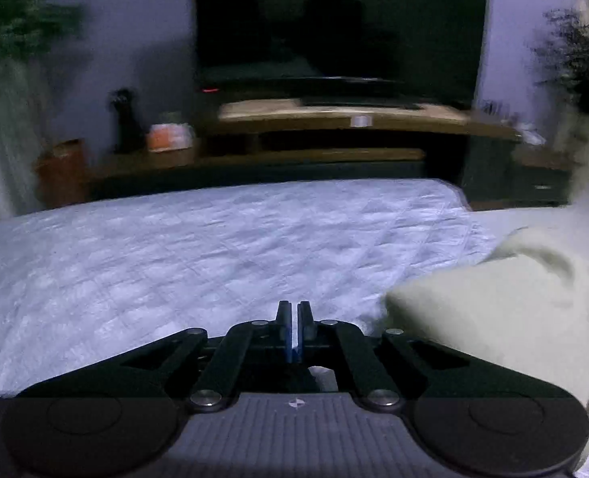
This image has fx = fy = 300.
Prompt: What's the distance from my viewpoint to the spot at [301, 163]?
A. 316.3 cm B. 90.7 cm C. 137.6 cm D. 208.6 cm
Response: B

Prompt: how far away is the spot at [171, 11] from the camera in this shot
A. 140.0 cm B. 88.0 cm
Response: B

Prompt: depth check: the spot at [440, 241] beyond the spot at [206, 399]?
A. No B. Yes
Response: B

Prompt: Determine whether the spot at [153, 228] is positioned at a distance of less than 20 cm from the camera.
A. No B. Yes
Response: A

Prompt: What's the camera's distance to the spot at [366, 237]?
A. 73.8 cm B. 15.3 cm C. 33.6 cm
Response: C

